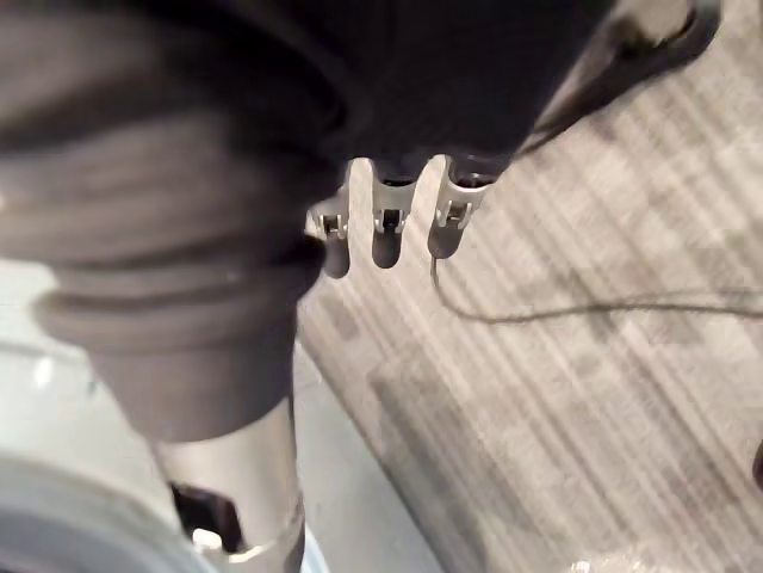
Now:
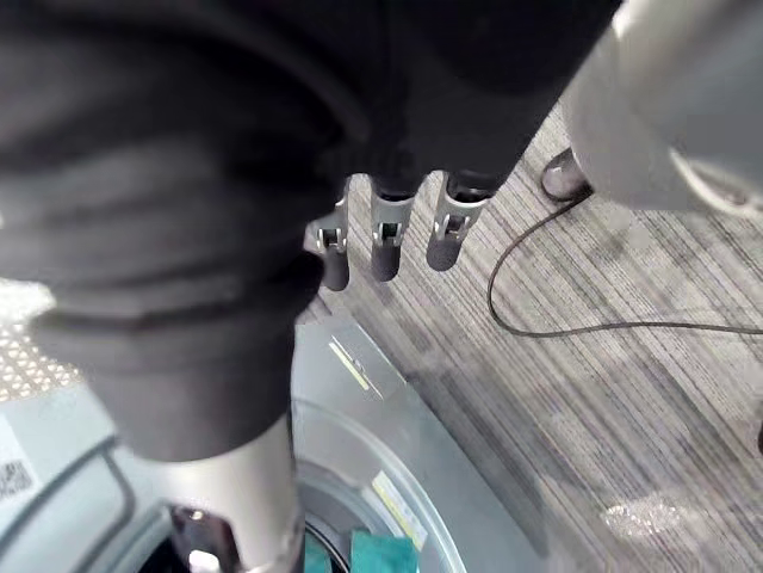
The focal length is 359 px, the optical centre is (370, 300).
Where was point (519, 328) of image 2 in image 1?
[468, 310]
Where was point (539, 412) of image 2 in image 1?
[486, 425]
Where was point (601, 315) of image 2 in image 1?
[571, 295]
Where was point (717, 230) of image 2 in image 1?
[722, 184]
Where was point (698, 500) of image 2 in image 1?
[685, 557]
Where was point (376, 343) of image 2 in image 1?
hidden
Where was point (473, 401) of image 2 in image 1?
[404, 408]
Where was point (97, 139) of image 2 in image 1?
on the gripper
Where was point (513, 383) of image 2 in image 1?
[455, 385]
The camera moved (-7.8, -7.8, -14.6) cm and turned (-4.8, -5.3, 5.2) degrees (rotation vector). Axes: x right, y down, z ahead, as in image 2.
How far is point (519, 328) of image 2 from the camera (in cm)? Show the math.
Match in image 1: (468, 310)
Lens distortion: small
With the camera's turn undone = (468, 310) rotated by (4.8, 5.3, -5.2) degrees = (504, 269)
Disparity in y = 269 − 328 = -59 px
Pixels from centre = 269 − 300 = -31 px
Depth = (focal length × move down − pixels from centre × move ahead) ÷ disparity = (359 × (-7.8) − (-31) × (-14.6)) ÷ (-59) = (-2800.2 − 452.6) ÷ (-59) = -3252.8 ÷ (-59) = 55.1 cm
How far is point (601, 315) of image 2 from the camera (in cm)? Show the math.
Match in image 1: (571, 295)
Lens distortion: small
With the camera's turn undone = (571, 295) rotated by (4.8, 5.3, -5.2) degrees = (616, 243)
Disparity in y = 243 − 315 = -72 px
Pixels from centre = 243 − 300 = -57 px
Depth = (focal length × move down − pixels from centre × move ahead) ÷ disparity = (359 × (-7.8) − (-57) × (-14.6)) ÷ (-72) = (-2800.2 − 832.2) ÷ (-72) = -3632.4 ÷ (-72) = 50.5 cm
